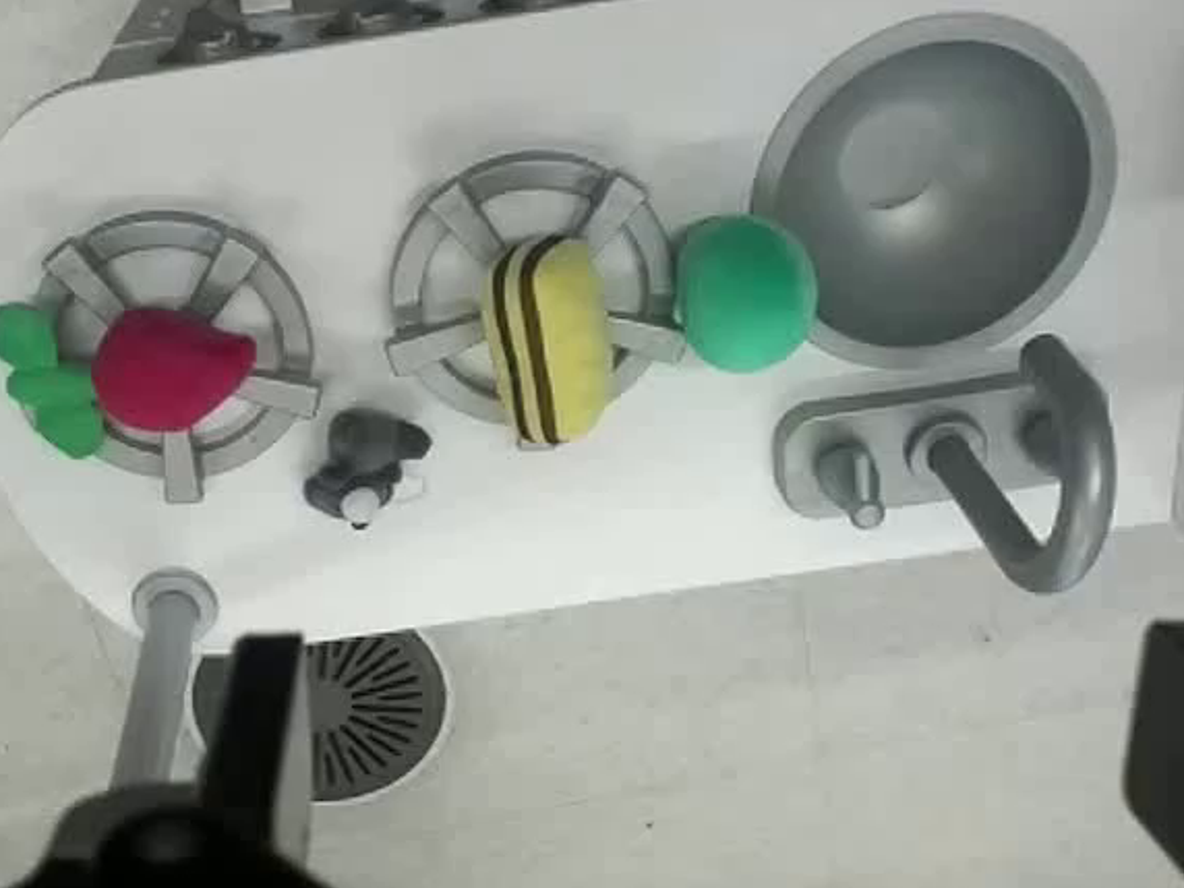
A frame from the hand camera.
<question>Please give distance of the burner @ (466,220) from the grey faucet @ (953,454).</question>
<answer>~10.1 inches</answer>
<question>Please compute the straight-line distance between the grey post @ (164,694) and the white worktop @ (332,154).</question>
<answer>~10.6 inches</answer>
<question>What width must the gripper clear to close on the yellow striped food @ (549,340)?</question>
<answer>~2.1 inches</answer>
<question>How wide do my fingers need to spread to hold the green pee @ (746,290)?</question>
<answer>~2.4 inches</answer>
